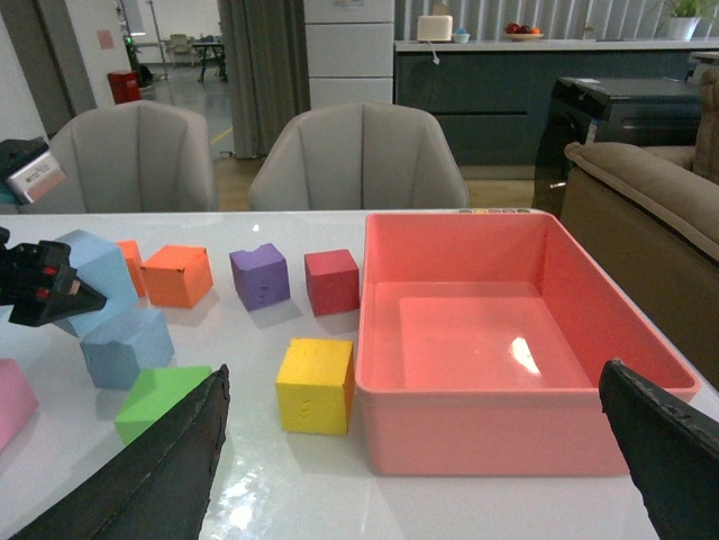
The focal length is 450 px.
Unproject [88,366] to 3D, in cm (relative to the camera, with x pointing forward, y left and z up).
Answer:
(44.7, 27.4, -9.1)

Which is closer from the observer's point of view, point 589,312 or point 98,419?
point 98,419

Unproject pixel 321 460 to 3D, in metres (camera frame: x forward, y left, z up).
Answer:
(0.390, 0.033, -0.162)

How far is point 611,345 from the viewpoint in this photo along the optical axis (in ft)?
1.39

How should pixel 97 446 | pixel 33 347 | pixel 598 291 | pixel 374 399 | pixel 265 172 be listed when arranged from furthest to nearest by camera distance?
pixel 265 172
pixel 33 347
pixel 598 291
pixel 97 446
pixel 374 399

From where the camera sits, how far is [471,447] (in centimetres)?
34.5

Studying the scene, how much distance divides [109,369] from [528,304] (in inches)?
19.54

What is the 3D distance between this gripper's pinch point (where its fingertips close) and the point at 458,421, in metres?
0.25

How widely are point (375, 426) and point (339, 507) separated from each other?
0.258 ft

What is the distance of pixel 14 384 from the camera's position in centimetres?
41.1

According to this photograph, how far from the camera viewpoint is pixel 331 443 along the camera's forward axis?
40.4 centimetres

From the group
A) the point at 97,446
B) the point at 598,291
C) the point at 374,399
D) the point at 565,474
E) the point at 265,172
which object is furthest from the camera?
the point at 265,172

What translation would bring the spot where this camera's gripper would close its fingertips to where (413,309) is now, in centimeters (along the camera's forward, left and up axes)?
(48.1, -6.2, -2.2)

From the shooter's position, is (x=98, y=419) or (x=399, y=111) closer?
(x=98, y=419)

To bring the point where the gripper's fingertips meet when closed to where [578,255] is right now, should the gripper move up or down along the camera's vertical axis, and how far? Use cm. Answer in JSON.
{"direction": "up", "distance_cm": 4.5}

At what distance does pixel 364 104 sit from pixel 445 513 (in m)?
0.95

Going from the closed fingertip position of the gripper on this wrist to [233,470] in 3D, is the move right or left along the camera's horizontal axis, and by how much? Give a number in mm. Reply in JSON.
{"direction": "left", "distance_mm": 117}

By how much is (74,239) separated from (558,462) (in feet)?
1.50

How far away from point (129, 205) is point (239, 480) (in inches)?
36.85

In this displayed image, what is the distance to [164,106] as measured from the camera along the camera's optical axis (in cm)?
110.2

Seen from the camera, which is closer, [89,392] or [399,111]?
[89,392]

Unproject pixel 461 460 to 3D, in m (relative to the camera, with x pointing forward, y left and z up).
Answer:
(0.356, -0.081, -0.148)

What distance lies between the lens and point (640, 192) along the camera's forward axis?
1.31 metres

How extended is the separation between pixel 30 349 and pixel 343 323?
0.37 m

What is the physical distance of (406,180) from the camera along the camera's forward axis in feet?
3.42

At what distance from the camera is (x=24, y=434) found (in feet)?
1.36

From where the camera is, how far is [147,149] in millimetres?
1075
